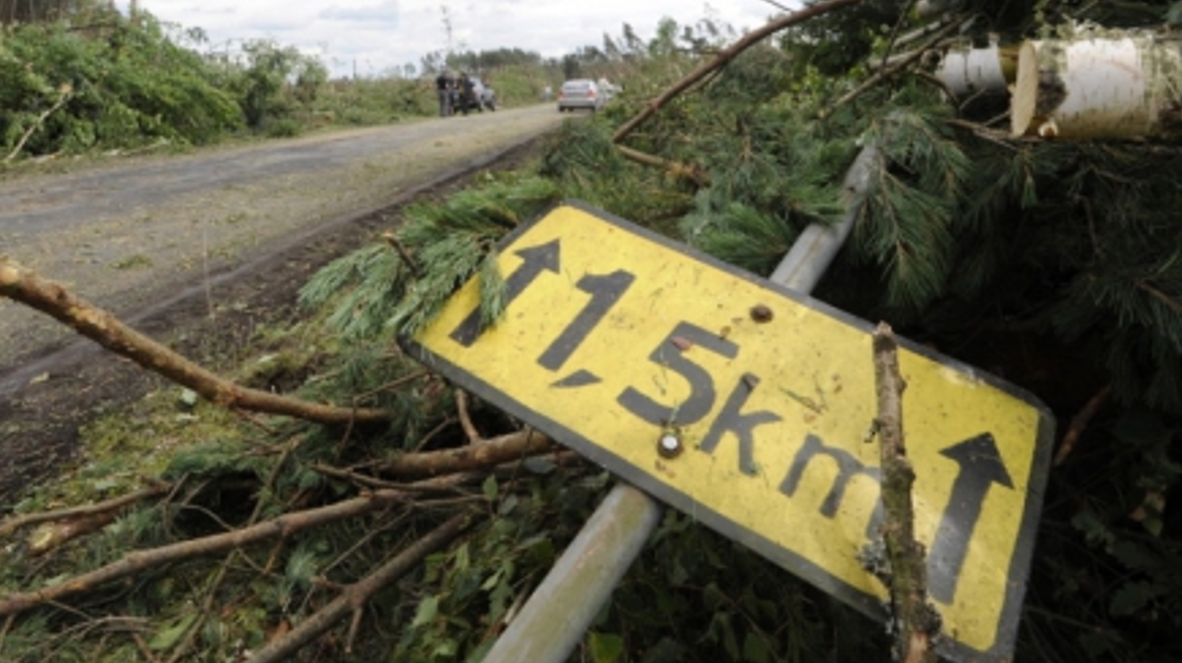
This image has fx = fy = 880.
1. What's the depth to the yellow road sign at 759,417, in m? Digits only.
0.952
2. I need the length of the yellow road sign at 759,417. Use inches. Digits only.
26.8
